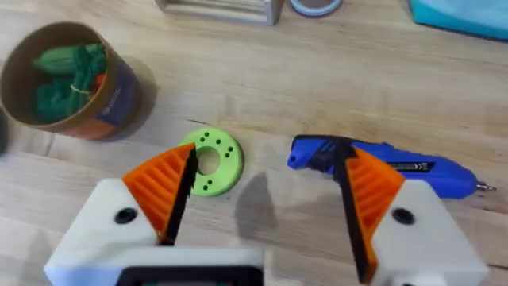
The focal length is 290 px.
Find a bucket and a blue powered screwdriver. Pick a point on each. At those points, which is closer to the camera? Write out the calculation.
Bucket: at (103, 117), depth ≈ 35.2 cm
Blue powered screwdriver: at (452, 179), depth ≈ 29.6 cm
Comparison: 29.6 < 35.2
Closer: blue powered screwdriver
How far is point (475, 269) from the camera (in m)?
0.111
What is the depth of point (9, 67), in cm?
35.2
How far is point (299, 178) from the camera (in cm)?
36.8
